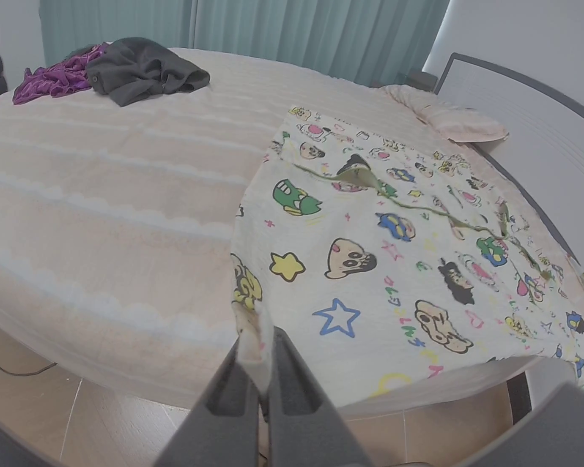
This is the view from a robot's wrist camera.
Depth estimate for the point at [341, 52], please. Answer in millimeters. It's roughly 1247 mm from the lens.
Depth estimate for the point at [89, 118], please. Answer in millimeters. It's roughly 235 mm from the lens.
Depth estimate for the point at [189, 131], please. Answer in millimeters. It's roughly 267 mm from the lens.
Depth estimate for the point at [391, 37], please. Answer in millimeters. It's roughly 1180 mm from the lens.
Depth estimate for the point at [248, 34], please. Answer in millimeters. It's roughly 1106 mm from the lens.
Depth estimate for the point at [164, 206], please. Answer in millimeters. It's roughly 170 mm from the lens.
